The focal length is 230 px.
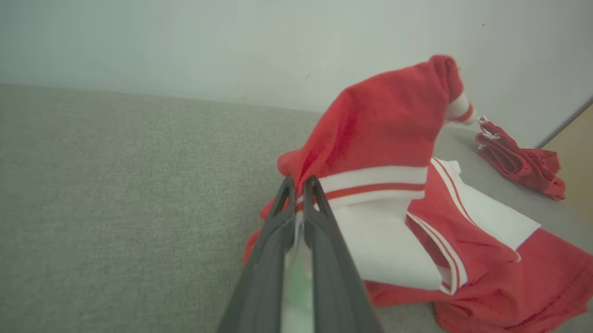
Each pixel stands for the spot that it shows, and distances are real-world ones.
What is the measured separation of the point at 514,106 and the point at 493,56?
0.30 m

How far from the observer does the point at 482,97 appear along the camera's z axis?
661 mm

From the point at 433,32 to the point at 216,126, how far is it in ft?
1.69

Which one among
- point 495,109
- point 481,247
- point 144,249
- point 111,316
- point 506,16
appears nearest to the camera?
point 111,316

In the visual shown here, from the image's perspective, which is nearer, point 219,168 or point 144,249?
point 144,249

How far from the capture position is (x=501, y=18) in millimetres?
489

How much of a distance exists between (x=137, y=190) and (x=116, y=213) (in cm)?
2.1

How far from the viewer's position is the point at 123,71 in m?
0.36

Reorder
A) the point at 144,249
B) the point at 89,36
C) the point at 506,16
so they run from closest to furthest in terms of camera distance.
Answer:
the point at 144,249 → the point at 89,36 → the point at 506,16

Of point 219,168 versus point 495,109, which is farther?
point 495,109

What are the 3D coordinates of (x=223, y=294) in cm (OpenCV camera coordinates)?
(-4.3, 7.0, 12.9)

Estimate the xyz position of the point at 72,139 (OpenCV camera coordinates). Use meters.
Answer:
(-0.186, -0.030, 0.175)

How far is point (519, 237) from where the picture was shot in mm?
208

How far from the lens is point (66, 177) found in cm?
14.9

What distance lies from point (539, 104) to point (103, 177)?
123.4 cm

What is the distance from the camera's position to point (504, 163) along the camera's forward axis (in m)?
0.37

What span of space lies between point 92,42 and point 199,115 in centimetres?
25.0

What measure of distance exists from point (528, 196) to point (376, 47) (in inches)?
15.23

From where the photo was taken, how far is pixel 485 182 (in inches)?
12.88

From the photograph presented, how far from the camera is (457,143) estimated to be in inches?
16.34

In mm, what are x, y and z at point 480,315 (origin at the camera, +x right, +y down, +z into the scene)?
(130, 100, 150)

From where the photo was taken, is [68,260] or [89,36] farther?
[89,36]

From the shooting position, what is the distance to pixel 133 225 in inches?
5.52
